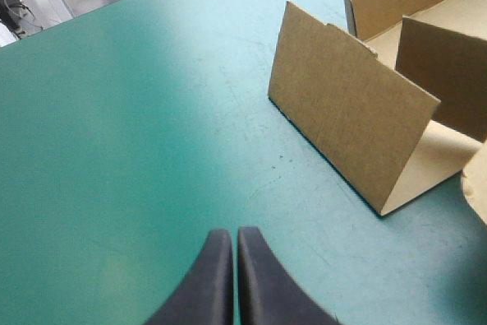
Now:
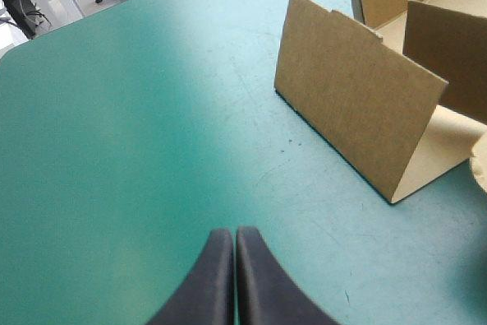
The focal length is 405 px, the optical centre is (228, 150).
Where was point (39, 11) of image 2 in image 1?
[23, 3]
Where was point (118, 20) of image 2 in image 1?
[106, 23]
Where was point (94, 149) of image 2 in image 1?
[82, 159]
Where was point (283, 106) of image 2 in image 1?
[276, 117]
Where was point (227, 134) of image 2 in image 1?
[217, 147]
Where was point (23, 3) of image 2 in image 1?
out of view
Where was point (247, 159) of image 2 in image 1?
[238, 174]
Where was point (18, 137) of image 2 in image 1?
[3, 144]
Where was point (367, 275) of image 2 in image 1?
[356, 297]
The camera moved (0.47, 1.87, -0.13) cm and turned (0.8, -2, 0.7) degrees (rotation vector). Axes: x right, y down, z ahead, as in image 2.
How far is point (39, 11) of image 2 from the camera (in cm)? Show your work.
In image 1: (23, 3)
Lens distortion: small
With the camera's turn undone = (23, 3) rotated by (-0.8, 2, -0.7) degrees = (40, 14)
Parallax in y = 14 - 11 = 3 px, too small to triangulate
Depth by eye ≈ 218.9 cm
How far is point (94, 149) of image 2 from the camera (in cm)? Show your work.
In image 1: (82, 159)
Lens distortion: small
With the camera's turn undone = (82, 159) rotated by (-0.8, 2, -0.7) degrees = (98, 166)
Parallax in y = 166 - 149 = 17 px
Pixels from centre = 166 - 150 = 16 px
Depth = (focal length × move down - pixels from centre × move ahead) / parallax = (405 × 1.87 - 16 × (-0.13)) / 17 = (757.35 - (-2.08)) / 17 = 759.43 / 17 = 44.7 cm
